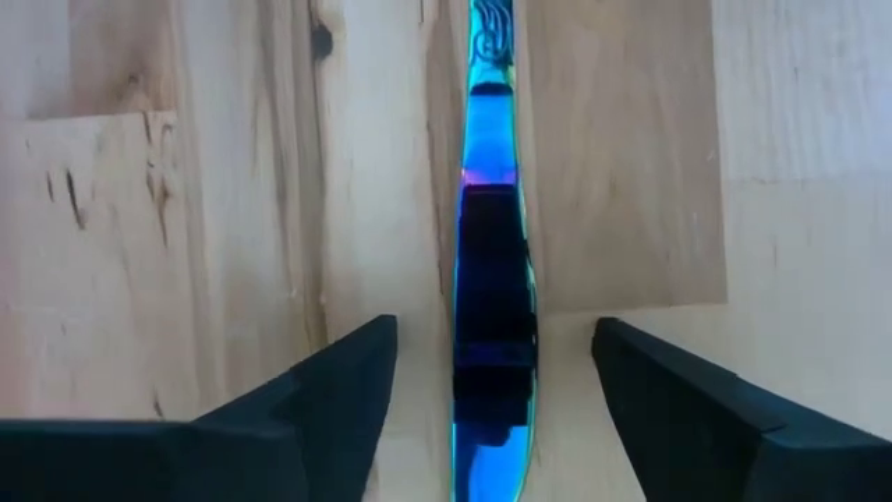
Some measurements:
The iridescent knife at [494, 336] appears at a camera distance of 0.10 m.
